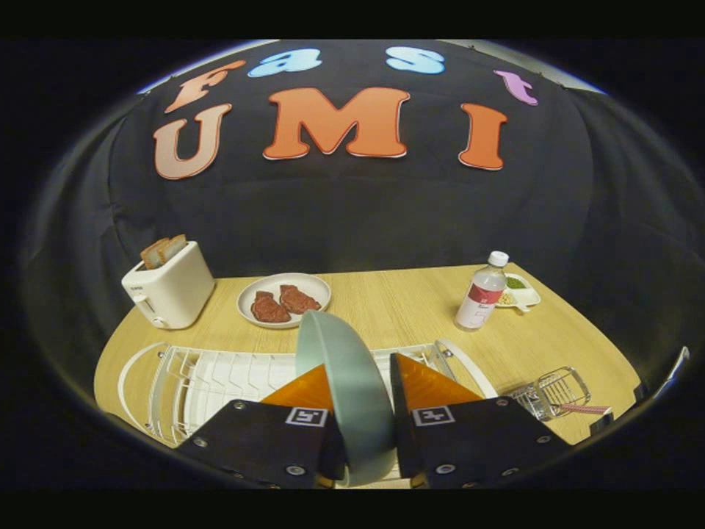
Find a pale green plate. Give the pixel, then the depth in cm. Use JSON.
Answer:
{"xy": [346, 382], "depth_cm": 9.4}

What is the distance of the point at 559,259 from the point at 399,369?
98.1 cm

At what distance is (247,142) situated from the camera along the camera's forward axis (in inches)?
18.91

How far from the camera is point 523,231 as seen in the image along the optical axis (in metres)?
0.634

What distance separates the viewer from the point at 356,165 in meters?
0.533

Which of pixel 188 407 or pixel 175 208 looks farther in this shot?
pixel 175 208

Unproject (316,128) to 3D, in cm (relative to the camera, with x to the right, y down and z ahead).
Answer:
(-8.9, -36.6, 47.8)

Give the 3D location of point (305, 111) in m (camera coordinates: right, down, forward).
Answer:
(-0.116, -0.415, 0.451)

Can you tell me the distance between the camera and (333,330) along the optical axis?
0.130m

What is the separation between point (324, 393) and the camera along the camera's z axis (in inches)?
3.68

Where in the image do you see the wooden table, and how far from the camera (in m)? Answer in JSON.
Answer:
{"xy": [402, 301], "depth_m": 0.498}

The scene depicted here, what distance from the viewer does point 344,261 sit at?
0.663 metres

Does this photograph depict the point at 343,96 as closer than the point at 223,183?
Yes

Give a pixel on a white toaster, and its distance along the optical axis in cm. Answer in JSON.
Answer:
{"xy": [170, 294], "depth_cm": 34.7}

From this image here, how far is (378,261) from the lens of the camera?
67.0 cm

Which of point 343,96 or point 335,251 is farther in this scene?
point 335,251

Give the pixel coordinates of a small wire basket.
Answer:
(551,393)

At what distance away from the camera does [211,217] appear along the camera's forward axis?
1.878ft

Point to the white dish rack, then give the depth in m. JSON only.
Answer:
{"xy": [210, 386], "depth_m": 0.274}

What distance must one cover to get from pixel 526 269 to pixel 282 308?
0.812m

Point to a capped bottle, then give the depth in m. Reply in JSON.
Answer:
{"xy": [482, 299], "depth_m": 0.344}

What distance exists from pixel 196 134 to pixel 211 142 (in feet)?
0.221

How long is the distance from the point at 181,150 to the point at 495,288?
2.671ft
